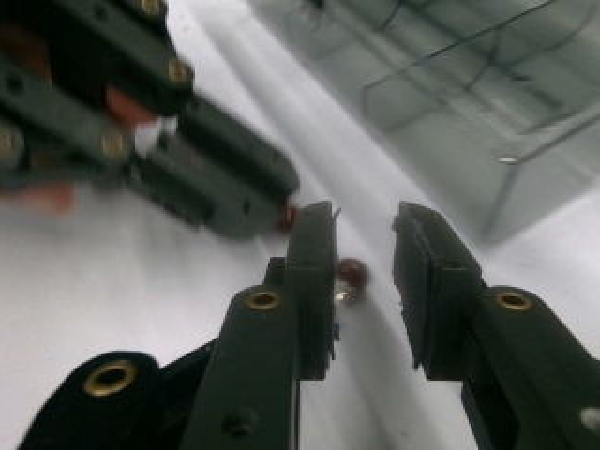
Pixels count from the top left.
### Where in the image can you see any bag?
Can't see any bag.

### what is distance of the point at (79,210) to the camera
15.9 cm.

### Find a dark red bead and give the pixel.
(353,274)

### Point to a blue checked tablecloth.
Not in frame.

